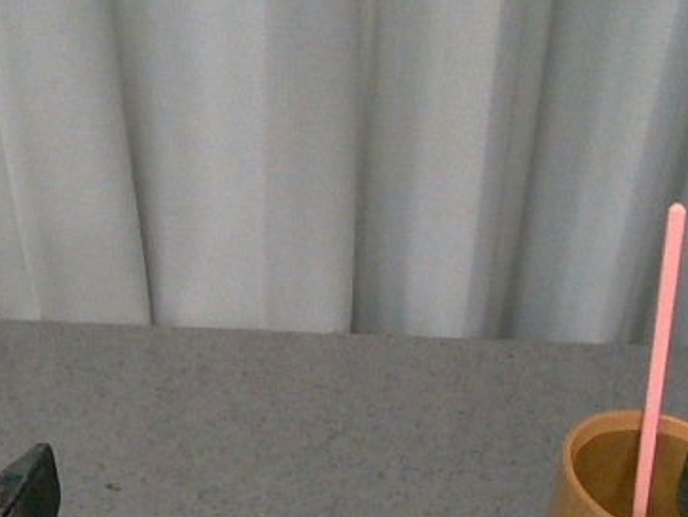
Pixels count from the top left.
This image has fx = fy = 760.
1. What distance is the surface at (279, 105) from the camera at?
approximately 0.54 meters
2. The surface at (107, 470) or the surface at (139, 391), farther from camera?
the surface at (139, 391)
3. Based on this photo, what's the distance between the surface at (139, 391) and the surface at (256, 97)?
approximately 0.23 meters
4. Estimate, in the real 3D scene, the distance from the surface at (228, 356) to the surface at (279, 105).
approximately 0.20 meters
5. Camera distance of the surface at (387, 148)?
approximately 0.60 meters
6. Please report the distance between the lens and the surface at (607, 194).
approximately 0.59 meters
